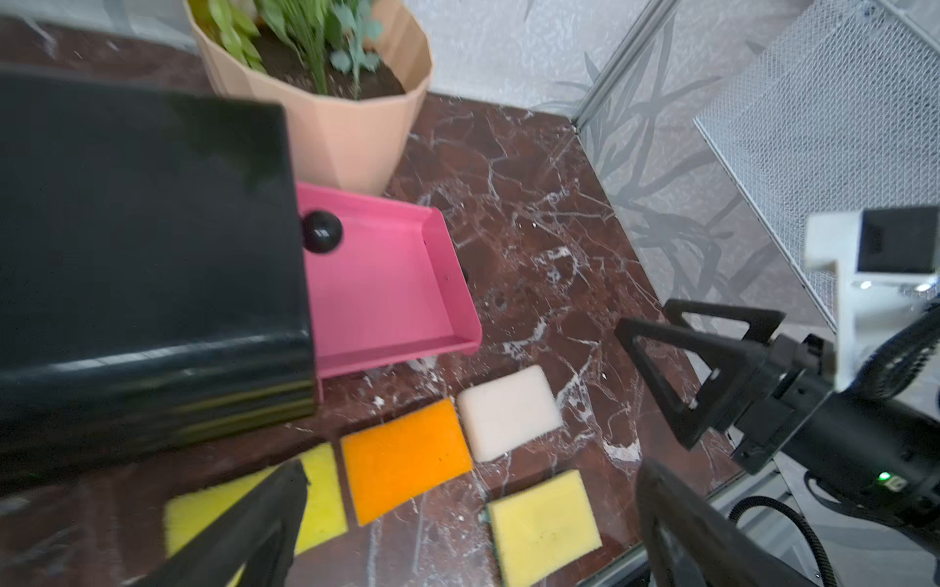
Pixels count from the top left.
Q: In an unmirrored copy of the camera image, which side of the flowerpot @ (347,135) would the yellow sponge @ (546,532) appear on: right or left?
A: right
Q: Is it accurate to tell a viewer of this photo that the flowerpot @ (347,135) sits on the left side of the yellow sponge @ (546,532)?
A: yes
